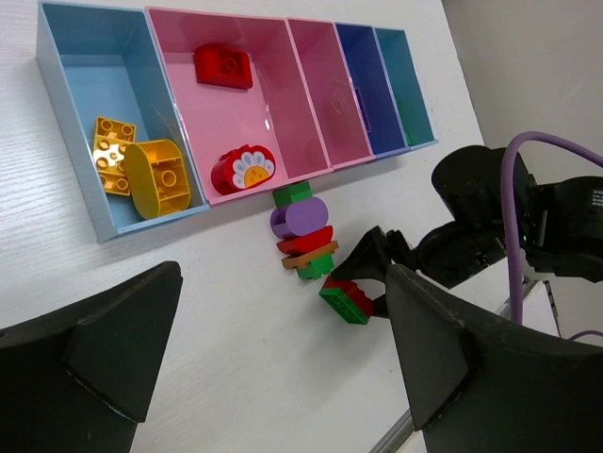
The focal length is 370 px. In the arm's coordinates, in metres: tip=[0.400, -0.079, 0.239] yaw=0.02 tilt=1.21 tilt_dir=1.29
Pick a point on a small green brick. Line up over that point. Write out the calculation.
Small green brick: at (296, 192)
Spot straight below the gripper: (132, 292)
Gap right in the image ≈ 0.156 m
Gap up in the image ≈ 0.115 m
Image right, in the arm's axes = (cos(yaw), sin(yaw)) = (cos(0.02), sin(0.02)) = (1.000, 0.020)
Image up, in the arm's axes = (-sin(yaw), cos(yaw)) = (-0.020, 1.000)
Move = gap right × image right + gap up × image up = 0.156 × (1.000, 0.020) + 0.115 × (-0.020, 1.000) = (0.154, 0.118) m
Target = tip + move = (0.400, -0.079) + (0.154, 0.118) = (0.554, 0.039) m
Distance to move = √(0.154² + 0.118²) = 0.194 m
Lined up before the move (within 0.02 m)? 0.194 ≥ 0.02, so no
